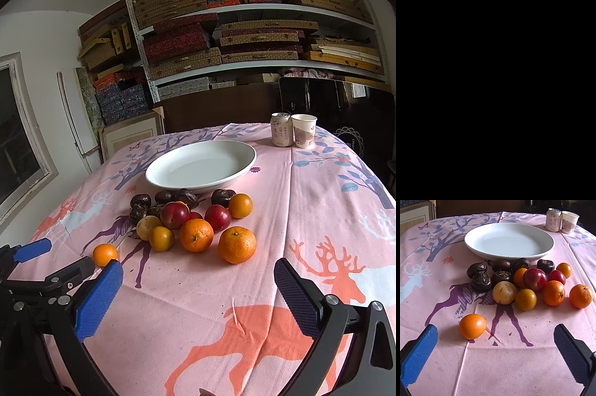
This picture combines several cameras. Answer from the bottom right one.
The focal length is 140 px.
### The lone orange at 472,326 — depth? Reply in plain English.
The distance from the camera to the lone orange at 472,326 is 18.5 cm.

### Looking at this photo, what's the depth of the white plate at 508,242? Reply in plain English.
Measured from the camera, the white plate at 508,242 is 41.6 cm away.

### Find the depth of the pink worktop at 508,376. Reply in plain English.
The pink worktop at 508,376 has a depth from the camera of 15.2 cm.

